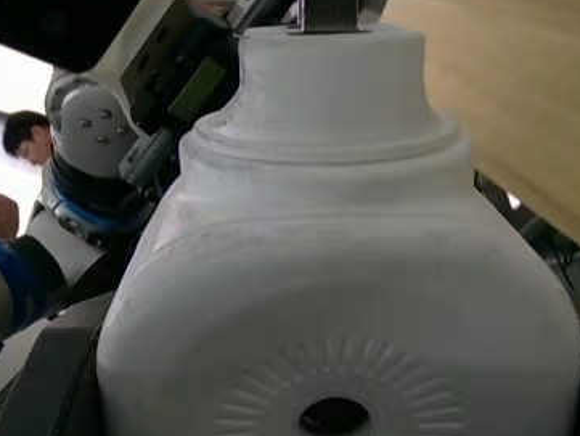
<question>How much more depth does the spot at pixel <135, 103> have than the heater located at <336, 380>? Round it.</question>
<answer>Approximately 4 inches.</answer>
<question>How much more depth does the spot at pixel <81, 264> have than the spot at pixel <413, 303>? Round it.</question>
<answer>Approximately 11 inches.</answer>
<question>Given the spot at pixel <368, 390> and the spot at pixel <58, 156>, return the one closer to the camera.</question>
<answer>Looks like the spot at pixel <368, 390>.</answer>
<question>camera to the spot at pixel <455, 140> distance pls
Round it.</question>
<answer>I'd estimate 3 inches.</answer>
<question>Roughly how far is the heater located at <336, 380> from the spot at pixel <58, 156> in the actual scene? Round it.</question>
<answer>About 11 inches.</answer>
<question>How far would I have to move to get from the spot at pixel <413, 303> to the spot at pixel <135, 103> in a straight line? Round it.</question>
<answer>Just about 5 inches.</answer>
